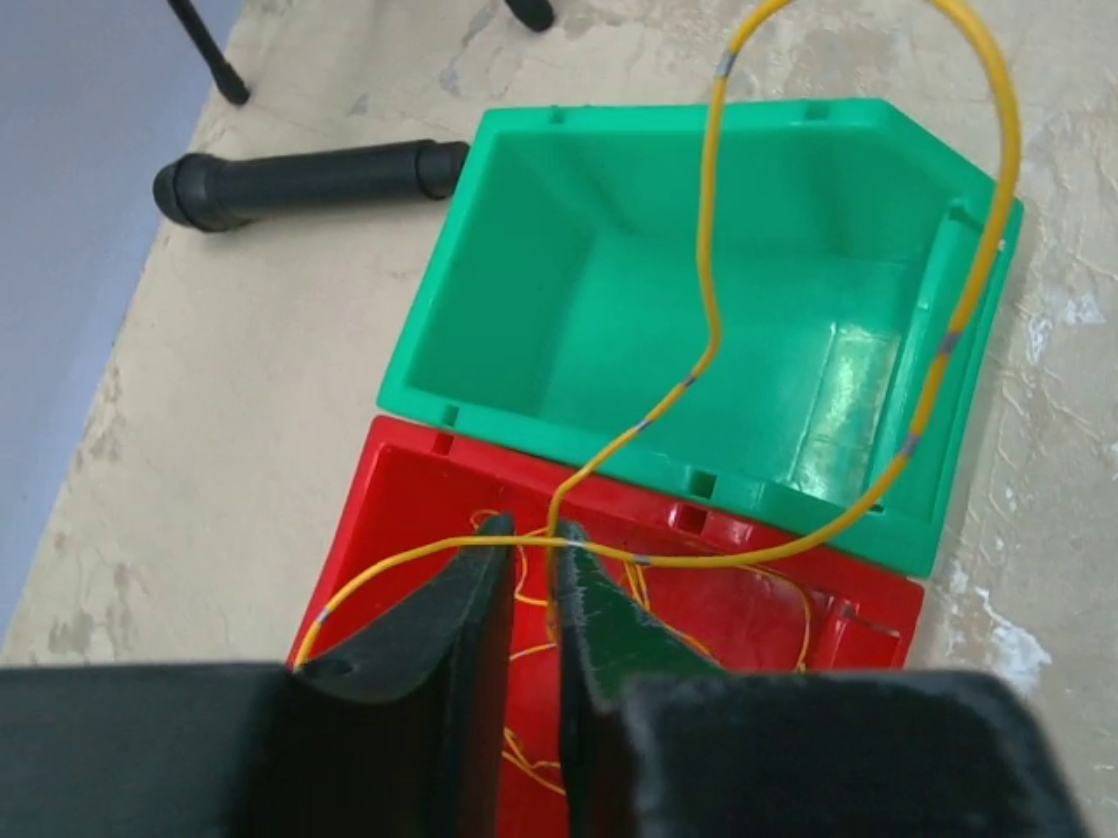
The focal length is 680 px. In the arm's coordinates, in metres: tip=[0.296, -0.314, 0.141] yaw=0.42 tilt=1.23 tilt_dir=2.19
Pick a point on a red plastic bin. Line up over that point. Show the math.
Red plastic bin: at (425, 480)
Spot straight below the gripper: (706, 585)
Gap right in the picture: about -0.084 m
Gap up in the picture: about 0.037 m
Picture right, in the arm's axes = (cos(yaw), sin(yaw)) = (cos(0.42), sin(0.42)) = (0.913, 0.408)
Picture up, in the arm's axes = (-sin(yaw), cos(yaw)) = (-0.408, 0.913)
Move = gap right * picture right + gap up * picture up = -0.084 * (0.913, 0.408) + 0.037 * (-0.408, 0.913) = (-0.092, 0.000) m
Target = tip + move = (0.296, -0.314) + (-0.092, 0.000) = (0.204, -0.314) m
Distance to move = sqrt((-0.092)^2 + 0.000^2) = 0.092 m
Already lined up (within 0.02 m)? 0.092 >= 0.02, so no
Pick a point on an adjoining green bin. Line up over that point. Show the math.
Adjoining green bin: at (556, 315)
Spot straight below the gripper: (706, 585)
Gap right in the picture: about -0.054 m
Gap up in the picture: about 0.117 m
Picture right, in the arm's axes = (cos(yaw), sin(yaw)) = (cos(0.42), sin(0.42)) = (0.913, 0.408)
Picture up, in the arm's axes = (-sin(yaw), cos(yaw)) = (-0.408, 0.913)
Move = gap right * picture right + gap up * picture up = -0.054 * (0.913, 0.408) + 0.117 * (-0.408, 0.913) = (-0.097, 0.085) m
Target = tip + move = (0.296, -0.314) + (-0.097, 0.085) = (0.199, -0.229) m
Distance to move = sqrt((-0.097)^2 + 0.085^2) = 0.129 m
Already lined up (within 0.02 m)? 0.129 >= 0.02, so no
